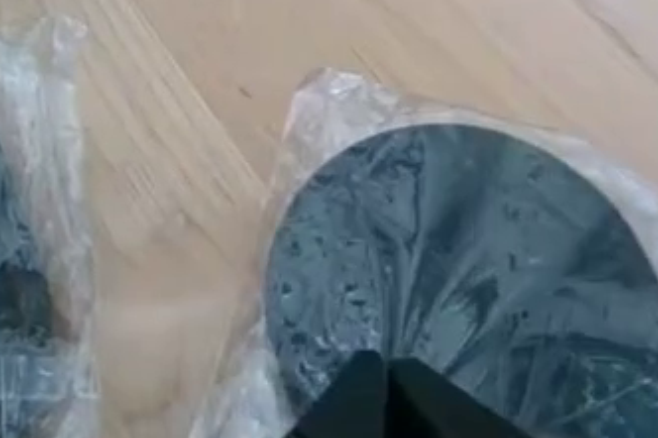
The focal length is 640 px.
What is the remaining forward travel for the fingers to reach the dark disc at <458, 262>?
In the gripper's forward direction, the gap from the tips to the dark disc at <458, 262> measures 22 millimetres.

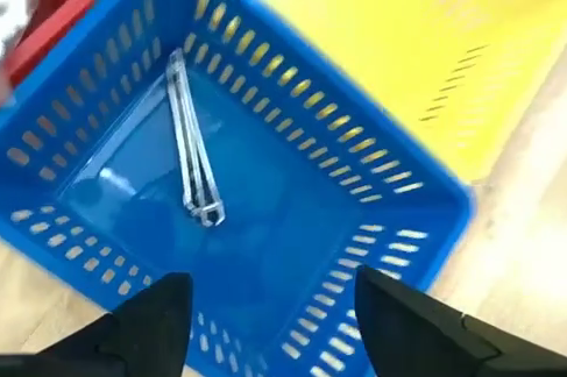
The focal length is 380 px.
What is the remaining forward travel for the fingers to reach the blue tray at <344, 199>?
In the gripper's forward direction, the gap from the tips to the blue tray at <344, 199> measures 86 millimetres.

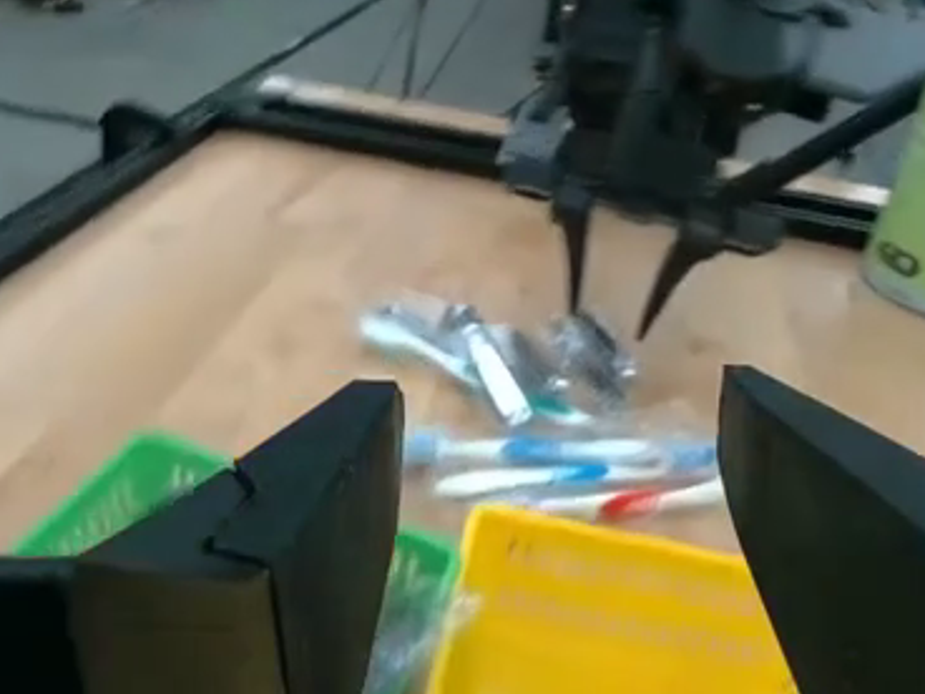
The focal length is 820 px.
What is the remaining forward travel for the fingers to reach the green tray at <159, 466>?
In the gripper's forward direction, the gap from the tips to the green tray at <159, 466> measures 202 millimetres.

